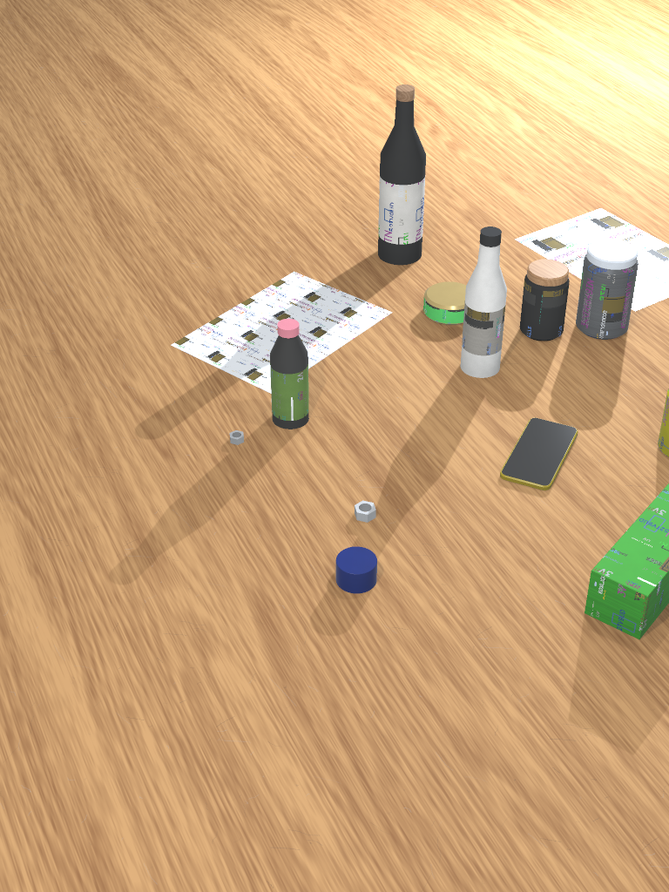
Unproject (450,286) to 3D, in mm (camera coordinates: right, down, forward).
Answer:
(189, -259, 2135)

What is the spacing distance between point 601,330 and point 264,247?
24.37 inches

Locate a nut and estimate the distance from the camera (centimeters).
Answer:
(365, 511), 171.6 centimeters

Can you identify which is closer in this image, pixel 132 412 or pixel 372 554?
pixel 372 554

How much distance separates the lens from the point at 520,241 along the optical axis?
2.326 metres

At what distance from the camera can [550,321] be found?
6.694 feet

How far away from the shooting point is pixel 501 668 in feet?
4.970

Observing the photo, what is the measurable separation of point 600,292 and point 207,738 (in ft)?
3.191

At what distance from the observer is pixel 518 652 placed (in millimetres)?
1536

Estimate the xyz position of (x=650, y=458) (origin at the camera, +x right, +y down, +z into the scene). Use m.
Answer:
(0.439, 0.018, 1.829)

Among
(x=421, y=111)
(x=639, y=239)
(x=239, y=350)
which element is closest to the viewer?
(x=239, y=350)

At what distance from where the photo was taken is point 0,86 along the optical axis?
9.475ft

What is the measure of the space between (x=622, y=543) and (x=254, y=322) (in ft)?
2.550

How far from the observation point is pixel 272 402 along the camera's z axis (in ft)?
6.155

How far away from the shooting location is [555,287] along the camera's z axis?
2.008 m

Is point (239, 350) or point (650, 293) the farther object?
point (650, 293)

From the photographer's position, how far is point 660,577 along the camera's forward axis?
1.532 metres

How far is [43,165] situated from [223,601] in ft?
4.233
